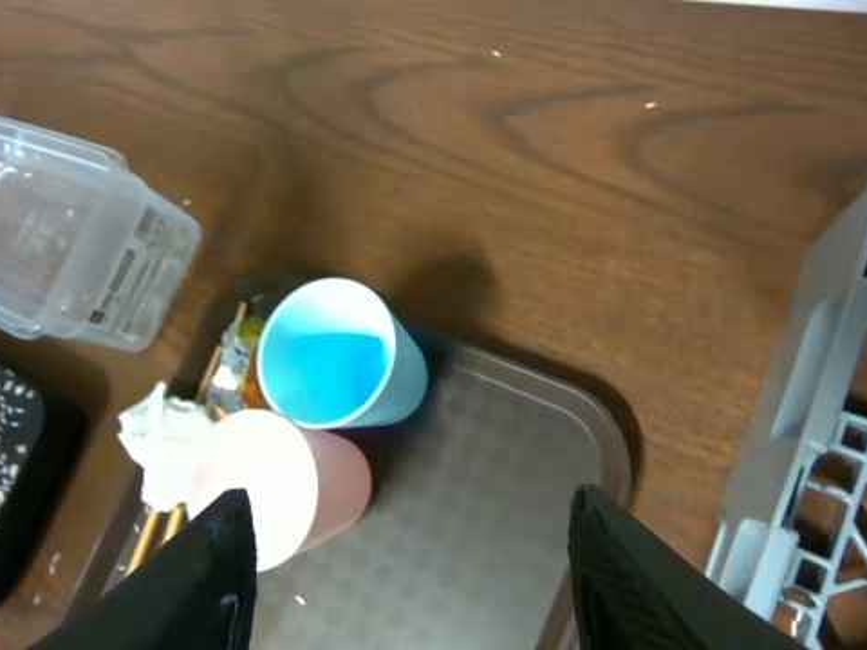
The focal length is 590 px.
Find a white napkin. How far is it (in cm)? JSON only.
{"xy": [167, 423], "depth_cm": 38.0}
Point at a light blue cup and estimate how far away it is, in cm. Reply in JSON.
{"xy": [340, 358], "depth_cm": 35.2}
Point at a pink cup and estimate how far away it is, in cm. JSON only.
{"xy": [300, 470], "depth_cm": 27.8}
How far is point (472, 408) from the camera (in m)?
0.345
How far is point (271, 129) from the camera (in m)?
0.464
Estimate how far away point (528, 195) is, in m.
0.373
